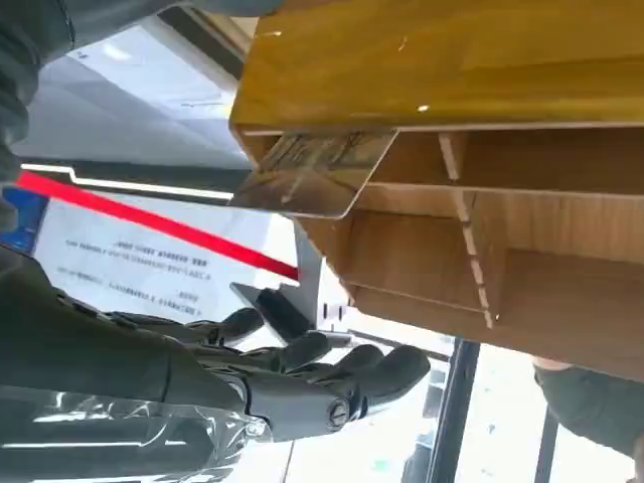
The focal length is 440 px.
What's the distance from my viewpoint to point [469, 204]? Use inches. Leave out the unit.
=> 7.4
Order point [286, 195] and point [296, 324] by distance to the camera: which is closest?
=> point [286, 195]
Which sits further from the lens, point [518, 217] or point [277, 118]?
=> point [518, 217]
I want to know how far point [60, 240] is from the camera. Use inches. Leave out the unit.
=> 154.9
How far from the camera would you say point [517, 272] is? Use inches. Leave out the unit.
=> 10.4
